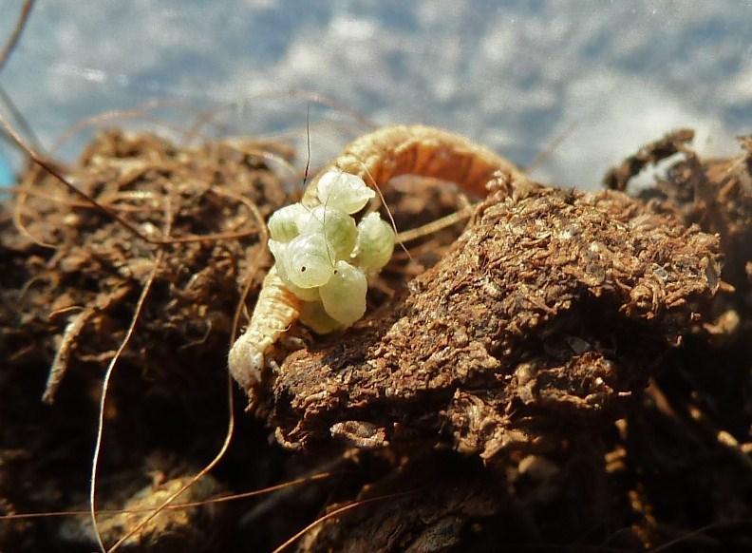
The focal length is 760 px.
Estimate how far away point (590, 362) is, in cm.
2.7
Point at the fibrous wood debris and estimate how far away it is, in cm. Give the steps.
Pixel: (508, 330)
Edges: (276, 432), (717, 238)
Size in the image = sqrt((717 - 276)^2 + (432 - 238)^2) = 482 px
Actual size: about 1.8 cm
Depth = focal length * actual size / size in the image = 760 * 1.8 / 482 = 2.8 cm
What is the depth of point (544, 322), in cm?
2.7
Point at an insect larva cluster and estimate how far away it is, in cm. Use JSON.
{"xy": [329, 252], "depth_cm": 2.9}
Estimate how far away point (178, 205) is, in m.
0.038
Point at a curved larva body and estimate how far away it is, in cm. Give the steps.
Pixel: (374, 171)
Edges: (229, 359), (454, 134)
Size in the image = sqrt((454 - 229)^2 + (359 - 134)^2) = 318 px
Actual size: about 1.5 cm
Depth = focal length * actual size / size in the image = 760 * 1.5 / 318 = 3.6 cm
